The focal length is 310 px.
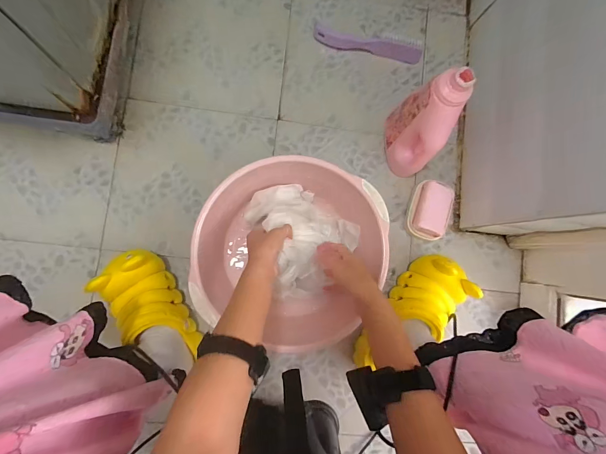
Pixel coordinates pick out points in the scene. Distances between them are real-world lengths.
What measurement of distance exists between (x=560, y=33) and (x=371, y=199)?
358 millimetres

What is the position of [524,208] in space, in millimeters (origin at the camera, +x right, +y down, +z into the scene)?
(352, -30, 506)

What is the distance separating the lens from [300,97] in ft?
2.13

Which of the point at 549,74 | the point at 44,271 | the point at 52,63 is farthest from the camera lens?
the point at 44,271

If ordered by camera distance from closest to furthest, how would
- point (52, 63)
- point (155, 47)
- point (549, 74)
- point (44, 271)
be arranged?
1. point (52, 63)
2. point (549, 74)
3. point (44, 271)
4. point (155, 47)

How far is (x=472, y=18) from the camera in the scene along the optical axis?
0.69m

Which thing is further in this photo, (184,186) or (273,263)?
(184,186)

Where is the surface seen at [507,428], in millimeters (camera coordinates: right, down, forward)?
(215, 213, 334)

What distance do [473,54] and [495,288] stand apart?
19.38 inches

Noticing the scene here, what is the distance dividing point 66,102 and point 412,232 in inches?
25.01

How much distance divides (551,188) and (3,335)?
2.291 feet

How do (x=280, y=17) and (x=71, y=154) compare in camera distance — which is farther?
(x=280, y=17)

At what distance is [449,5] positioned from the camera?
0.69 m

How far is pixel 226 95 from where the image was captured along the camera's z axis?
632 mm

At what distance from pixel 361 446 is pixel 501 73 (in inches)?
28.95

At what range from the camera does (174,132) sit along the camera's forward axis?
0.61 metres

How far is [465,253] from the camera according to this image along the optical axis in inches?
25.84

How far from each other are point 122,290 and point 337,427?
1.500 ft

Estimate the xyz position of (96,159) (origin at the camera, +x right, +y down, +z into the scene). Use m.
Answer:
(-0.392, -0.129, 0.581)

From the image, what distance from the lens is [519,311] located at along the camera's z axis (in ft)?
1.36

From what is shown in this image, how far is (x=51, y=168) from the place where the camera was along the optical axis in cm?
56.4

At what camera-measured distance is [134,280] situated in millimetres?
508
